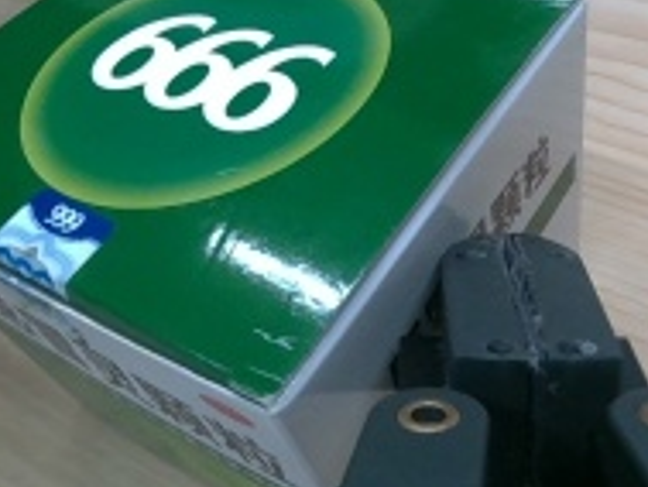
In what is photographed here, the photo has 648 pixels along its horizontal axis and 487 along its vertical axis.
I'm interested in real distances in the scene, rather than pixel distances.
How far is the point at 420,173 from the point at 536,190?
0.100 feet

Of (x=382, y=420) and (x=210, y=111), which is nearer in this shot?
(x=382, y=420)

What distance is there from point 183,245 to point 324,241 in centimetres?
1.5

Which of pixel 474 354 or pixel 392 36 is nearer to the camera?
pixel 474 354

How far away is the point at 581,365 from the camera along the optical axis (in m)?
0.069

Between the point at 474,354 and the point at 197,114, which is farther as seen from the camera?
the point at 197,114

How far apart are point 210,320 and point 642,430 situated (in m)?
0.042

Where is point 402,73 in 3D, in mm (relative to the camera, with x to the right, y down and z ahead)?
(10, -21, 91)

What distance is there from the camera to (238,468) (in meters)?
0.099

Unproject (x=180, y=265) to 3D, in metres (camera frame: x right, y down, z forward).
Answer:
(-0.014, 0.002, 0.080)

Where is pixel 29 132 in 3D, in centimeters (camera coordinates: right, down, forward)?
(-3.5, -1.4, 9.8)

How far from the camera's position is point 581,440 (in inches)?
2.83

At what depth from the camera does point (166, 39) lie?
105mm

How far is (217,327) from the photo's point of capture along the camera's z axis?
0.244 ft

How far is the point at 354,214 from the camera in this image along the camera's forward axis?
79 millimetres

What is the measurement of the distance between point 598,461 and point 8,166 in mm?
75

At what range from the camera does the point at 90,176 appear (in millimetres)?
91

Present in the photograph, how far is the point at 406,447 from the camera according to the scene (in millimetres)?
64

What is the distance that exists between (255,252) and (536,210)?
0.050m

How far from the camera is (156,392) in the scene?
0.090 m
